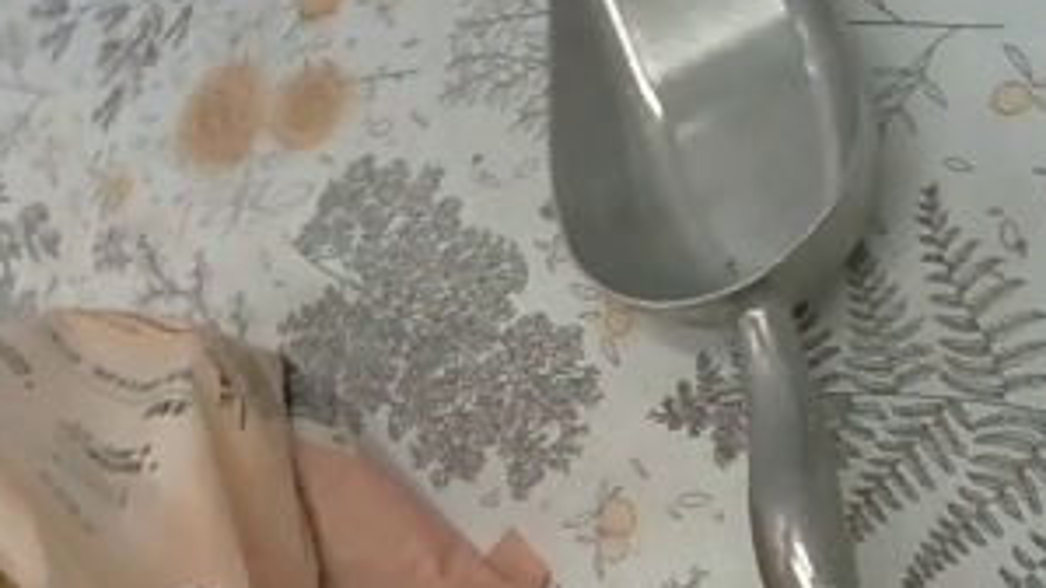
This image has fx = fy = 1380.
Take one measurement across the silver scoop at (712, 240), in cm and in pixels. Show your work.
Physical size ≈ 6.8 cm
Edge pixels: (604, 289), (872, 169)
Size in the image = √((872 − 604)² + (289 − 169)²) = 294 px
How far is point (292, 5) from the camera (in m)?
0.46
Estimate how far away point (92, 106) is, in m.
0.51
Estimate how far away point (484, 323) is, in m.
0.39
